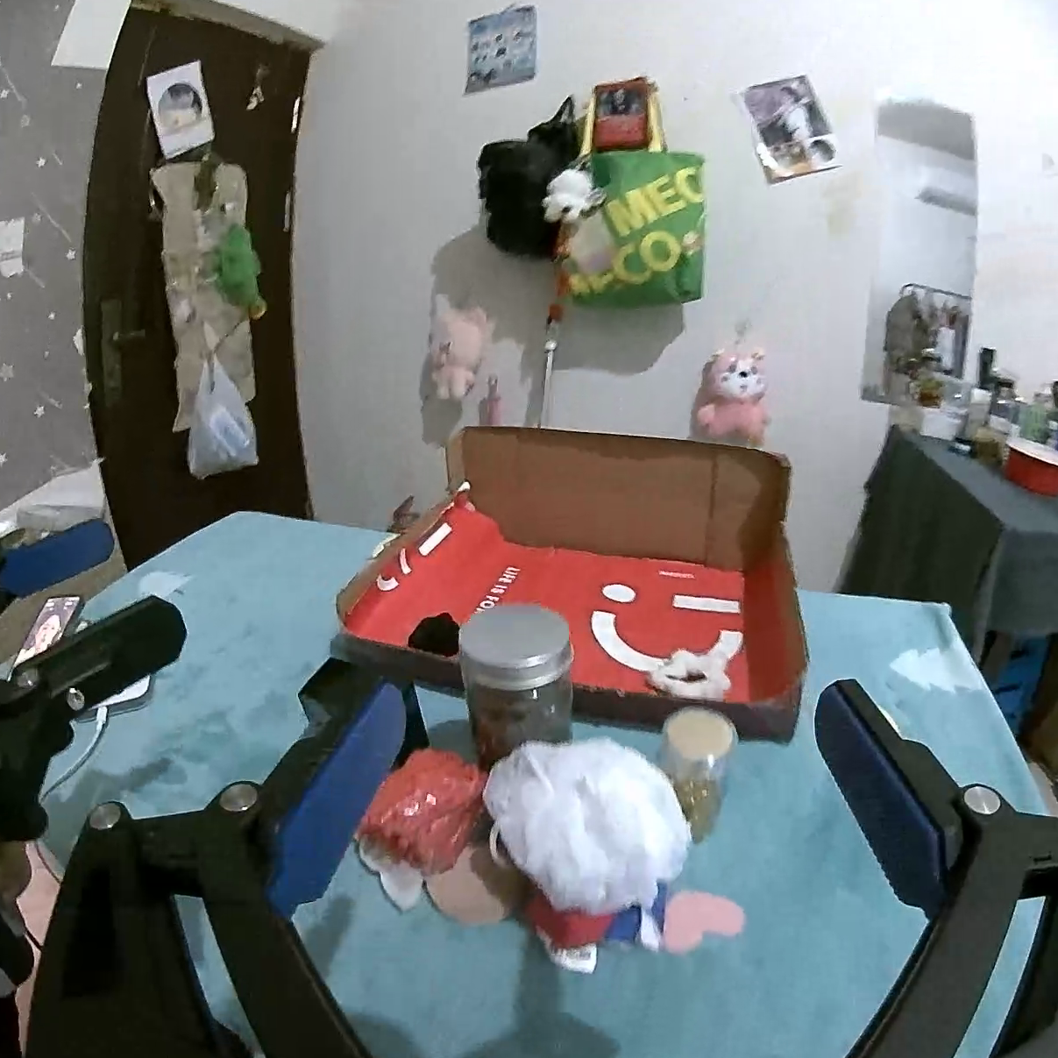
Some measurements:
gripper aperture needed for the metal-lidded jar located at <515, 649>? Use centimetres. Just the number.
5.2
